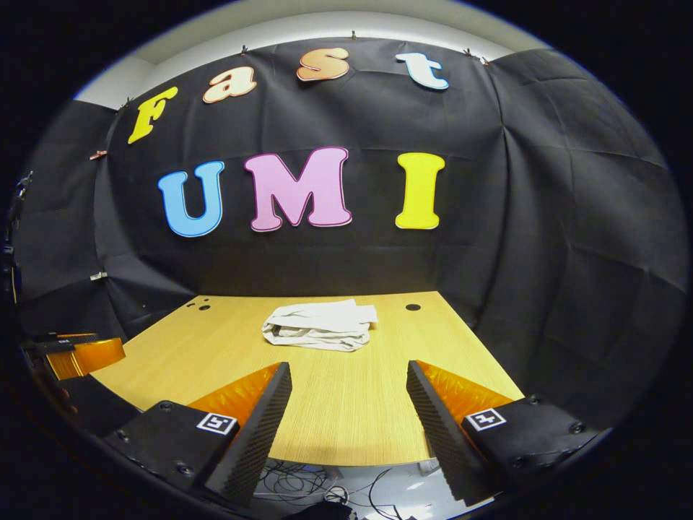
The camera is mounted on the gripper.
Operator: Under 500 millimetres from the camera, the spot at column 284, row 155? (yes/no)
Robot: no
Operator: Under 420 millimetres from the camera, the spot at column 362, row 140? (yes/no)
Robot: no
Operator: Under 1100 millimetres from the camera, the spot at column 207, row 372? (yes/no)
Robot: yes
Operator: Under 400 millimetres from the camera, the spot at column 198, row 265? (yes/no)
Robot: no
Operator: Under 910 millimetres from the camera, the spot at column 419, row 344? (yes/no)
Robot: yes
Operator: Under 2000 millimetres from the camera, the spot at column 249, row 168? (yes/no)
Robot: yes
